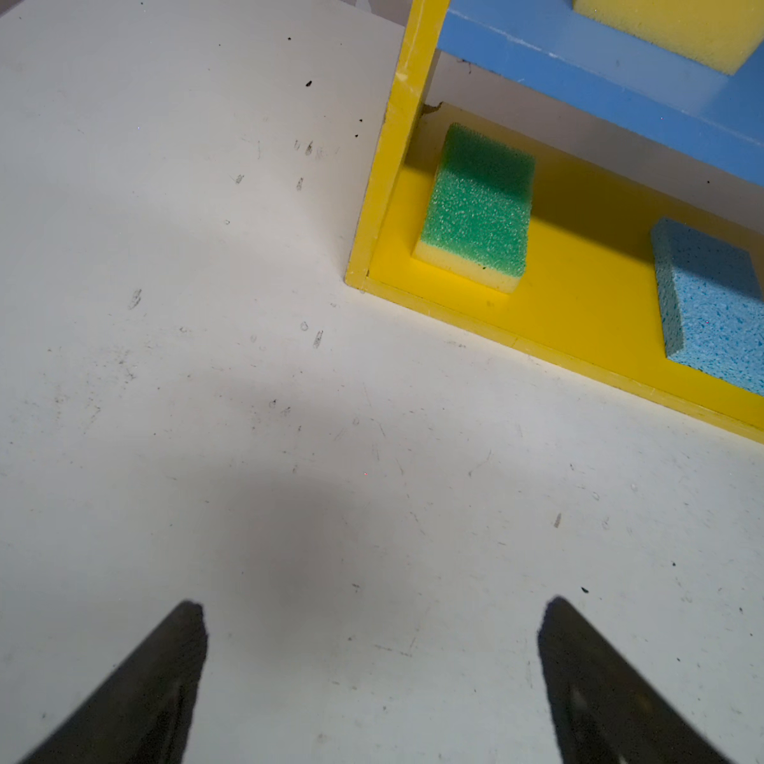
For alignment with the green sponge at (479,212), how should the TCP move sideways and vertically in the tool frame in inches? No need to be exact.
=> Right by 3 inches, up by 2 inches
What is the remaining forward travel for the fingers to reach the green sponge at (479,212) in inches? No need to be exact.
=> Around 9 inches
